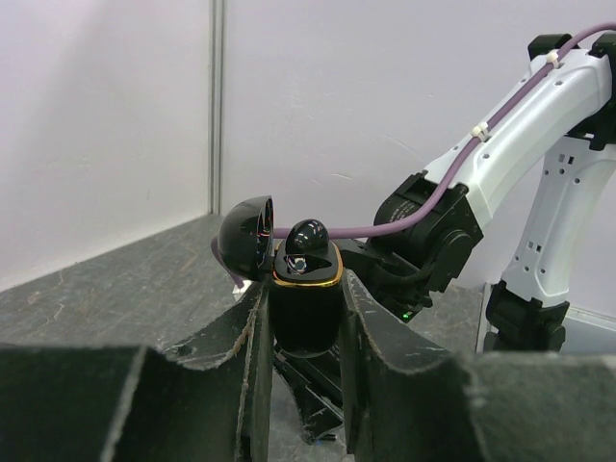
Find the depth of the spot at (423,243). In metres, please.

0.292 m

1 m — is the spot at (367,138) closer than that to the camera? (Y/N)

Y

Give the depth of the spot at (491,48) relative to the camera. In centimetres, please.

68.1 cm

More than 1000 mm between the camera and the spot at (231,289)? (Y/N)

N

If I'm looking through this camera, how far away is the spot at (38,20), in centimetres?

58.4 cm

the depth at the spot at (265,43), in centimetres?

87.3 cm

